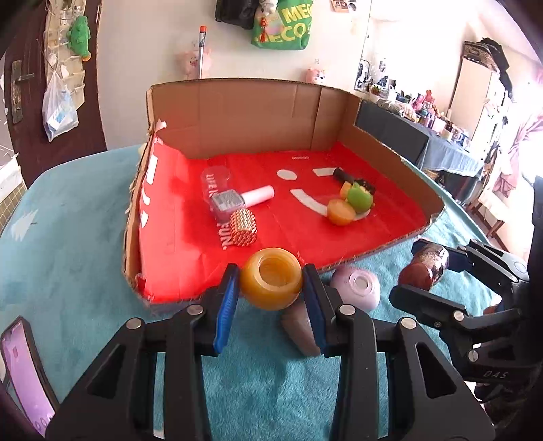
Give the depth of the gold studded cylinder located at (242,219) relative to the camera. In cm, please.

21

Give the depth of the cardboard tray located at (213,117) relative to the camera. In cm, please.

30

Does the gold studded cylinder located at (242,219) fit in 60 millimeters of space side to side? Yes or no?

Yes.

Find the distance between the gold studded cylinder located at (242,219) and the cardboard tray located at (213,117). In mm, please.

192

